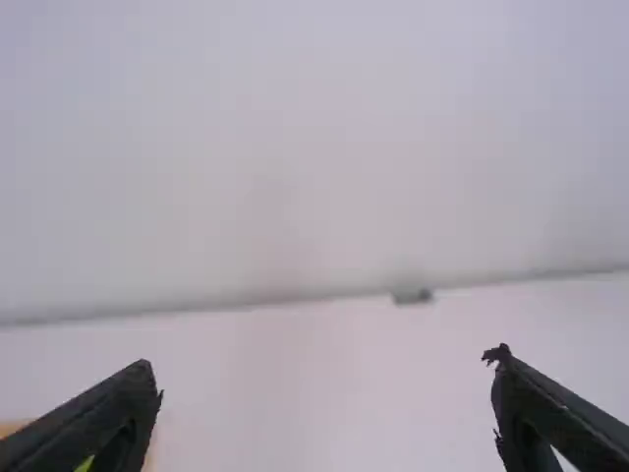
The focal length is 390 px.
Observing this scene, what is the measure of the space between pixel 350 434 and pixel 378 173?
1.086ft

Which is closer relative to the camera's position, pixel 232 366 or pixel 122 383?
pixel 122 383

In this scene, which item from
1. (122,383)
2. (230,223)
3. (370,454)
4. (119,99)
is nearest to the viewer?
(122,383)

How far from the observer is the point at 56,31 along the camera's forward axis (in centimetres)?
39.8

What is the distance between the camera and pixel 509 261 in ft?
2.153

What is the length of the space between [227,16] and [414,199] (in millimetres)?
338

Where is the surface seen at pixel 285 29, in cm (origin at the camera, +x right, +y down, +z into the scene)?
(-4.2, -23.8, 43.0)

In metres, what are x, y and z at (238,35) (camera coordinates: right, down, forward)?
(-0.095, -0.228, 0.426)

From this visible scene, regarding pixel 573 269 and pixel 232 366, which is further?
pixel 573 269

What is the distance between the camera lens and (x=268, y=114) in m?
0.474

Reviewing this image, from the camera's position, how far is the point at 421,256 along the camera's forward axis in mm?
622

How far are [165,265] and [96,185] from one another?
141 millimetres

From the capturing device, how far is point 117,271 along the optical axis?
54.9cm

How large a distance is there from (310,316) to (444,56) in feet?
1.289

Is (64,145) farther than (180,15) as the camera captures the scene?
Yes

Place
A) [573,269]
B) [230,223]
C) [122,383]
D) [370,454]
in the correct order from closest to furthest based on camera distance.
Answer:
[122,383], [370,454], [230,223], [573,269]

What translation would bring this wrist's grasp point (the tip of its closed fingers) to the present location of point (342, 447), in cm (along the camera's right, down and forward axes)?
(2.0, 17.9, 29.7)

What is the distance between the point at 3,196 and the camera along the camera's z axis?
0.473 metres

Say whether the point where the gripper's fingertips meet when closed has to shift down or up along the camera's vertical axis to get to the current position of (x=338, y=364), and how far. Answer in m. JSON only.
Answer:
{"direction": "down", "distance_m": 0.124}

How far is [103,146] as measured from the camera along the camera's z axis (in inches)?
18.17

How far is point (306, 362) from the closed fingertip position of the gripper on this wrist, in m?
0.414

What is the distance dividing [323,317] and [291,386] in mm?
131

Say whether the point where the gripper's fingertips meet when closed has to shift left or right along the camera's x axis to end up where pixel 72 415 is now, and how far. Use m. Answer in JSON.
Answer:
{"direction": "left", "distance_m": 0.044}

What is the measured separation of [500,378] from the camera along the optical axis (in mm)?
91

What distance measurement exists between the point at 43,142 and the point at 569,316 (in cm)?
74.8

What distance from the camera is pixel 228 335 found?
1.736 feet

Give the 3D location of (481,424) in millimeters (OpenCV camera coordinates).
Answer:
(173, 202, 417)
